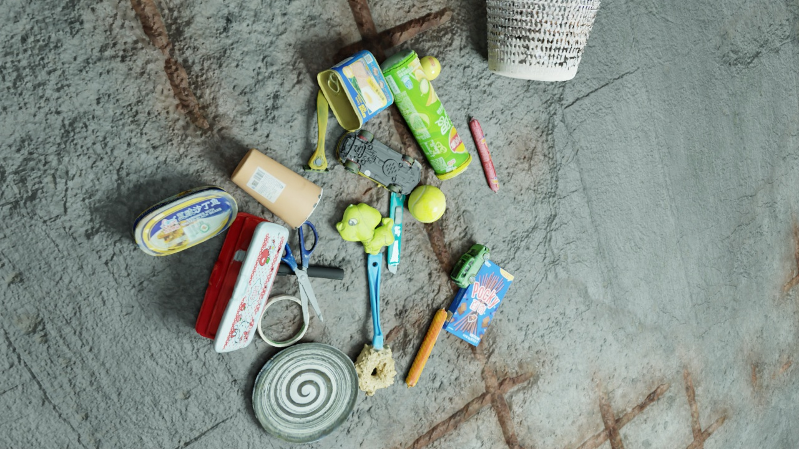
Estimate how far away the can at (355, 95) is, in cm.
90.3
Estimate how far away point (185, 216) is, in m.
0.805
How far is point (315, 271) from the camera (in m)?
0.928
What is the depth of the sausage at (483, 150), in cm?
106.0
